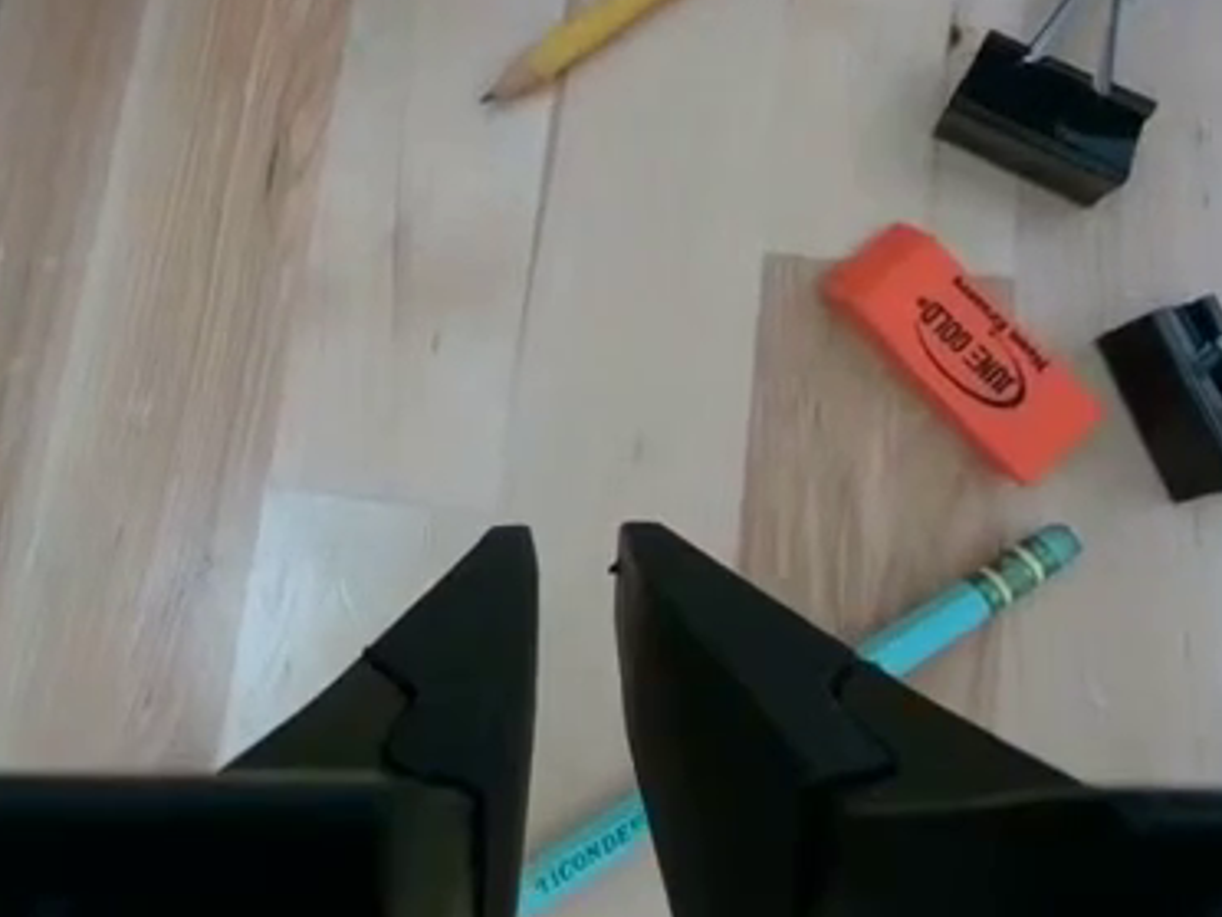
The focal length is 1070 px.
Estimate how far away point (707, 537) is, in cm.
19.0
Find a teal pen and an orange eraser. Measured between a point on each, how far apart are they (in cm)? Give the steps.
Teal pen: pixel (1036, 560), depth ≈ 18.0 cm
Orange eraser: pixel (990, 379), depth ≈ 18.6 cm
Difference in the image plane ≈ 3.1 cm
Depth difference = 18.6 − 18.0 = 0.6 cm
Distance = √(difference in the image plane² + depth difference²) = √(3.1² + 0.6²) = 3.2 cm
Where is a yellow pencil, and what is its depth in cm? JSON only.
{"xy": [560, 47], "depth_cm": 21.3}
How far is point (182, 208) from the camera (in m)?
0.212
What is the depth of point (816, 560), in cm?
18.8
